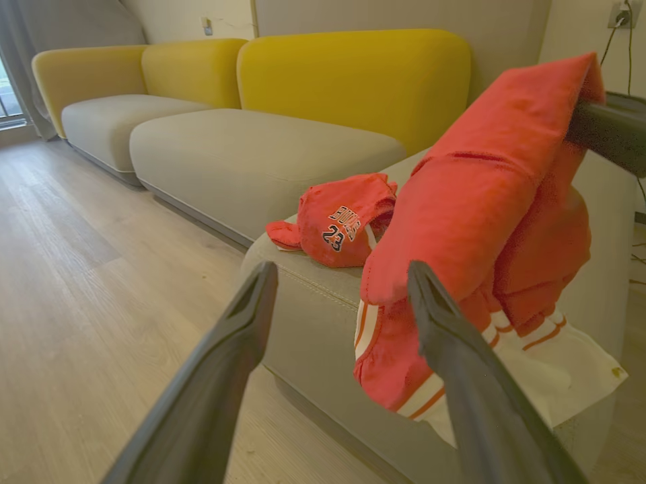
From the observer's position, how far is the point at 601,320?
0.367 metres

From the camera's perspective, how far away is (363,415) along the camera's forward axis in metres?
0.459

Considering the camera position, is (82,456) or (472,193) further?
(82,456)

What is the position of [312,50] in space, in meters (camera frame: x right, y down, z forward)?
(-0.044, -0.785, 1.318)

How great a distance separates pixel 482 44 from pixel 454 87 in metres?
0.208

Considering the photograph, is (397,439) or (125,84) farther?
(125,84)

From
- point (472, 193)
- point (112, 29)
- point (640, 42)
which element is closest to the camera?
point (472, 193)

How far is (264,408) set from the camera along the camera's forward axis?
0.678 meters

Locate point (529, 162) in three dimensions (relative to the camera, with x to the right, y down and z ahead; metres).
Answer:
(0.091, -0.035, 0.136)

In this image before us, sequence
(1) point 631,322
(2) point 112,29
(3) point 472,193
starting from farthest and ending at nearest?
(2) point 112,29 → (1) point 631,322 → (3) point 472,193

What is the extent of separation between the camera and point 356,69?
118.6 cm

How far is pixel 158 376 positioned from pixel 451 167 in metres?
0.814

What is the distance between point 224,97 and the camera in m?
1.825

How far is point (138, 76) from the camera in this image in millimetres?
2404

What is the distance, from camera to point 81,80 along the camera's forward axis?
2.234 meters

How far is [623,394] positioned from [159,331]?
3.546ft

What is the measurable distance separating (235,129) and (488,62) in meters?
0.967

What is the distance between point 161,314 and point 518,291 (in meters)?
0.956

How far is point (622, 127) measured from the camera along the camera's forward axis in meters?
0.127

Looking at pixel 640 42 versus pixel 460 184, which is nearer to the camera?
pixel 460 184

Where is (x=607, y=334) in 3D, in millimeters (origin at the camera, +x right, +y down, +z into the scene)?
(335, 110, 356)

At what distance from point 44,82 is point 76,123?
0.555 metres

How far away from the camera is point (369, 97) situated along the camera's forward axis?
1.191 m
